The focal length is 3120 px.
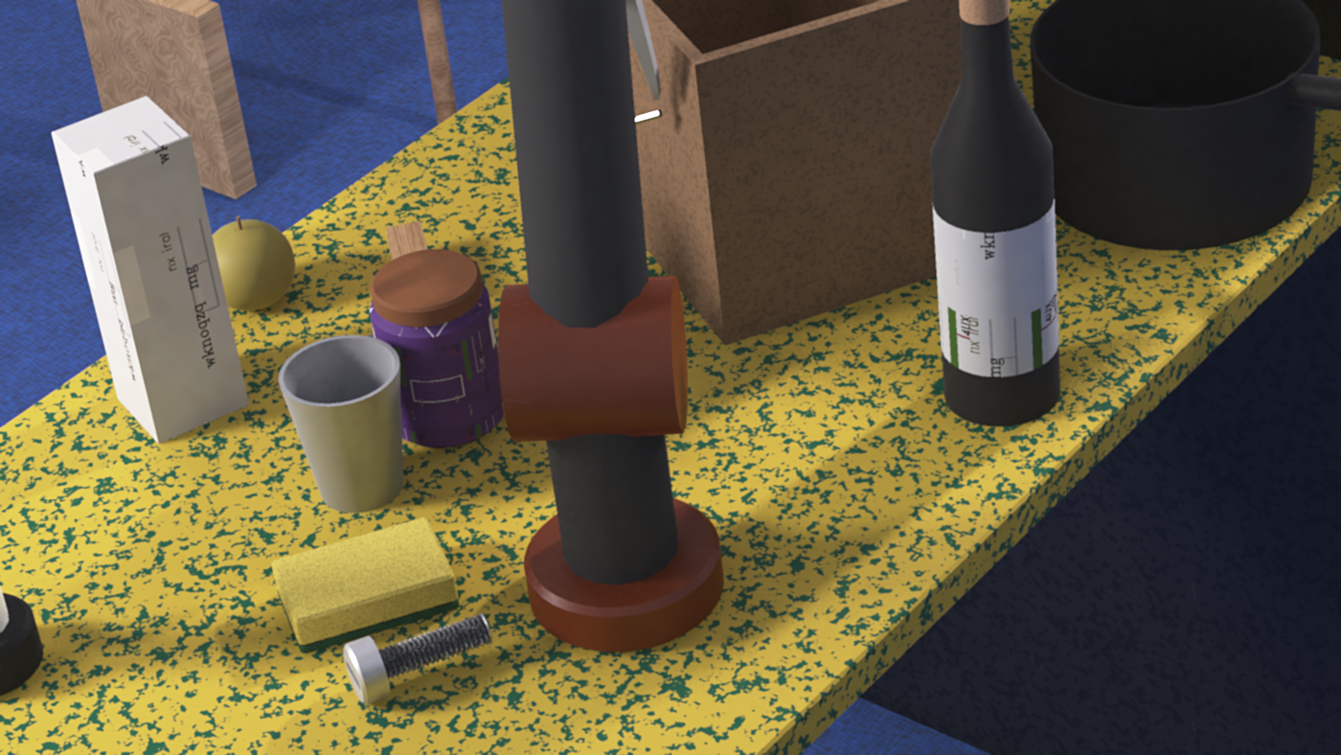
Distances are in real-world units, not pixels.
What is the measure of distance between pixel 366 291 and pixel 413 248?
4.7 cm

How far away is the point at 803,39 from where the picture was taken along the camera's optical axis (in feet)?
6.635

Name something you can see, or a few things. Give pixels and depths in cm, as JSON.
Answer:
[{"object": "sponge", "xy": [365, 584], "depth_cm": 190.9}, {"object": "bolt", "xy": [409, 655], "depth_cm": 185.4}]

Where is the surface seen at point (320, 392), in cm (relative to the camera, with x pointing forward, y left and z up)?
(202.2, 22.7, -1.0)

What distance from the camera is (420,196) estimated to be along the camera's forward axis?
232.2cm

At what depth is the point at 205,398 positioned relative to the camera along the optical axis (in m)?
2.101

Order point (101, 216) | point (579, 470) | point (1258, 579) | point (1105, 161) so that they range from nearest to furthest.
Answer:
point (579, 470), point (101, 216), point (1105, 161), point (1258, 579)

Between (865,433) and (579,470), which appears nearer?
(579,470)

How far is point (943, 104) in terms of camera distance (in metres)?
2.095

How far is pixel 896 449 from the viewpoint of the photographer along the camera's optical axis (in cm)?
201.2

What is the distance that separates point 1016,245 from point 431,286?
37.7 centimetres

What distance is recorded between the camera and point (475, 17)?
437.5cm

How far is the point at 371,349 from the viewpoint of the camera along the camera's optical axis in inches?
79.09

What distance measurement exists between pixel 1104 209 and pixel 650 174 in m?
0.316

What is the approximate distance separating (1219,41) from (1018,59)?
18.1 centimetres

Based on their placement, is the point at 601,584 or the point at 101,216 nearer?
the point at 601,584

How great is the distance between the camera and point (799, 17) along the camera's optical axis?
2.352 m

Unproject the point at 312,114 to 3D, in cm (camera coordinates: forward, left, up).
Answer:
(420.0, 48.1, 35.4)
